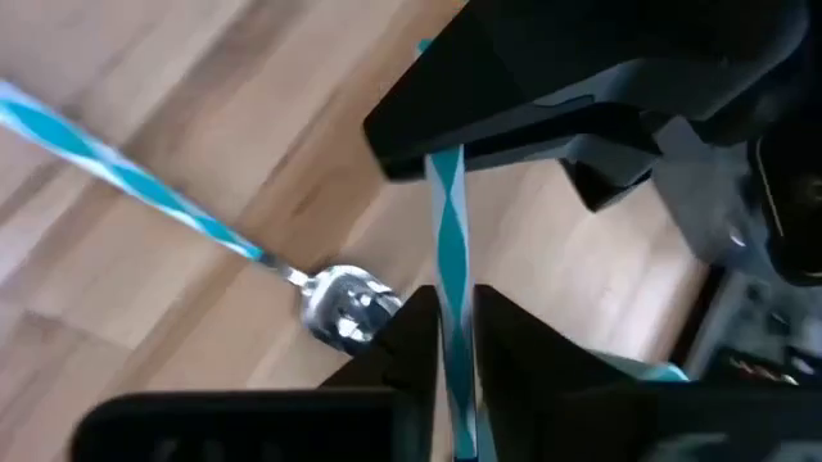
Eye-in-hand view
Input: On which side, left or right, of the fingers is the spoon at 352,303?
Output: left
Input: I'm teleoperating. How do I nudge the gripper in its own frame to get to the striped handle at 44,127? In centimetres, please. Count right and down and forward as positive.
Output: [-12.2, -4.2, 2.9]
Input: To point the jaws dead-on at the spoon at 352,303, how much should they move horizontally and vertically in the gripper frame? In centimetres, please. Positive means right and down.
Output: [-4.0, 3.8]
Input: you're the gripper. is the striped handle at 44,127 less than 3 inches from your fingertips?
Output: nope
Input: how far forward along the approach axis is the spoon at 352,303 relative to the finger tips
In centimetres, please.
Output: 6.5
